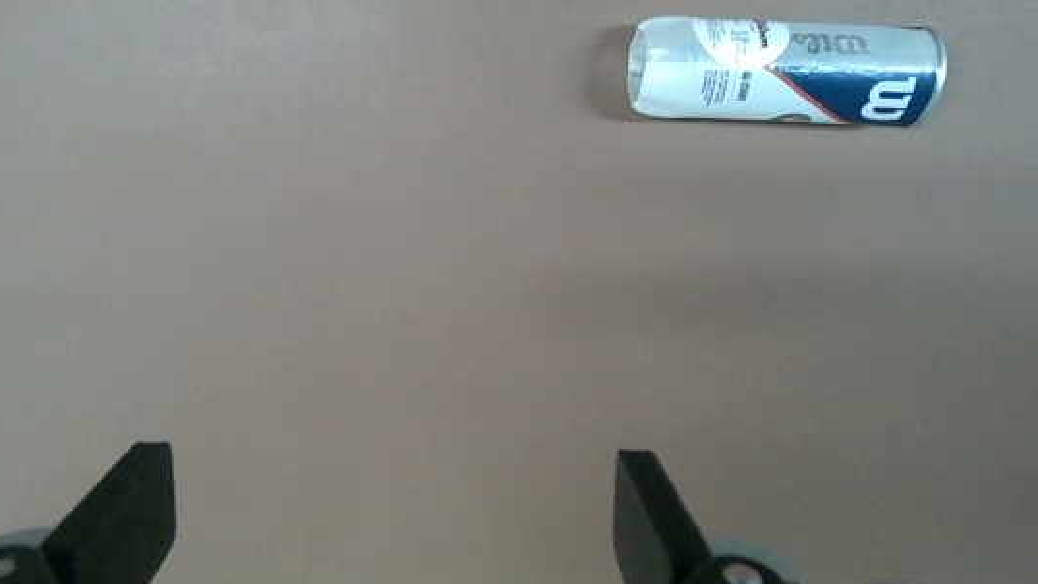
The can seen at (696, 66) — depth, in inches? Measured from the camera, the can seen at (696, 66) is 21.2 in away.
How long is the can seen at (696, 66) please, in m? The longest side of the can seen at (696, 66) is approximately 0.221 m.
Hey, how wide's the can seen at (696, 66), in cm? A gripper closing on the can seen at (696, 66) needs an opening of about 7.2 cm.
